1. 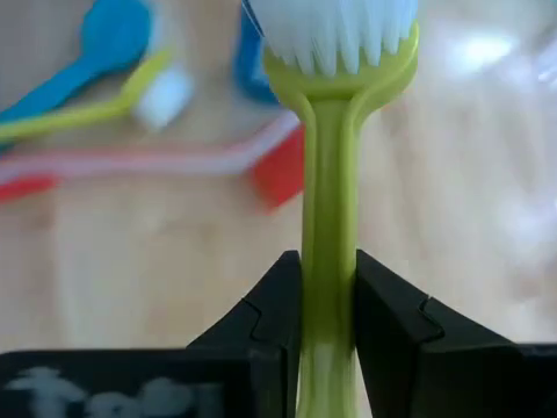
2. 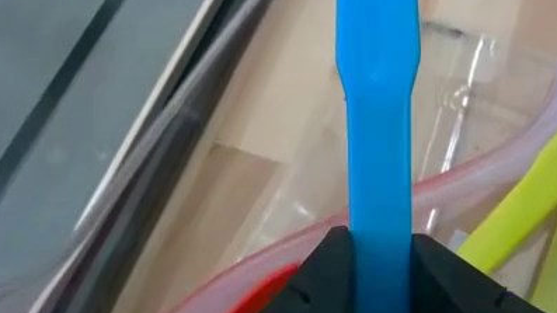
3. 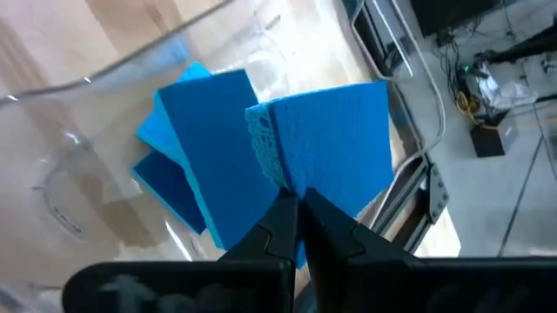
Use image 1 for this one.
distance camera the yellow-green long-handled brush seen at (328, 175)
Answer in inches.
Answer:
3.7 in
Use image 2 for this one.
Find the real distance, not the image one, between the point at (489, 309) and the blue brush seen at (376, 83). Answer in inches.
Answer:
2.2 in
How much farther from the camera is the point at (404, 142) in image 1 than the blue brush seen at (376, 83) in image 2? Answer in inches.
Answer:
7.0 in
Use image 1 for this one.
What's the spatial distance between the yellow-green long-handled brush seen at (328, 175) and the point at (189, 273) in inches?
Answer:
6.2 in
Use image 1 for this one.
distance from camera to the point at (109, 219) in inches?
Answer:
9.0 in
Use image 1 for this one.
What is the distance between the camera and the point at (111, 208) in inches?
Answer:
9.0 in
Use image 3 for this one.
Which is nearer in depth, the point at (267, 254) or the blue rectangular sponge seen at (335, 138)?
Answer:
the point at (267, 254)
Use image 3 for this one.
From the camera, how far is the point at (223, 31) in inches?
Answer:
9.3 in
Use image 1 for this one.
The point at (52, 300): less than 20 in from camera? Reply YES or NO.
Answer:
YES
